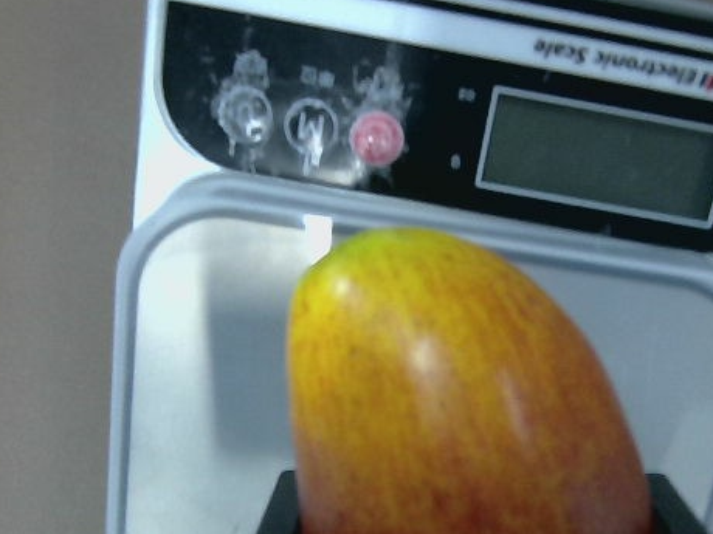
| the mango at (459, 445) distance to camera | 11.4 cm |
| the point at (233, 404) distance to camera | 17.4 cm |
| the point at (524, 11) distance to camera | 15.8 cm |
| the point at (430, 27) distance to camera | 16.0 cm |
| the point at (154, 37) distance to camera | 16.6 cm |
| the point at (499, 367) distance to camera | 11.8 cm |
